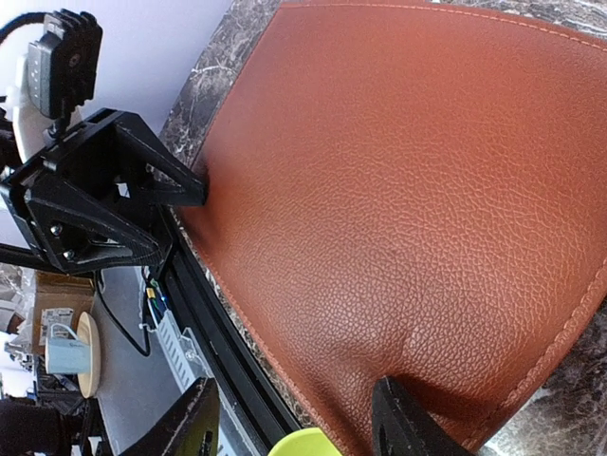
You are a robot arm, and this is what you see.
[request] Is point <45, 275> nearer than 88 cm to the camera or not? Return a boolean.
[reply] true
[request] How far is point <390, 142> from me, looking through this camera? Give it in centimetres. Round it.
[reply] 11 cm
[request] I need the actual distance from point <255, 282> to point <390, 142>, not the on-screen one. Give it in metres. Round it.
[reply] 0.08 m
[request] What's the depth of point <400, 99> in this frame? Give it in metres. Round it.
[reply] 0.11 m
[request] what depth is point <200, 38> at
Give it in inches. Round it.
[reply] 21 in
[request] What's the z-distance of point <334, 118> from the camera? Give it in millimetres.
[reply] 131 mm
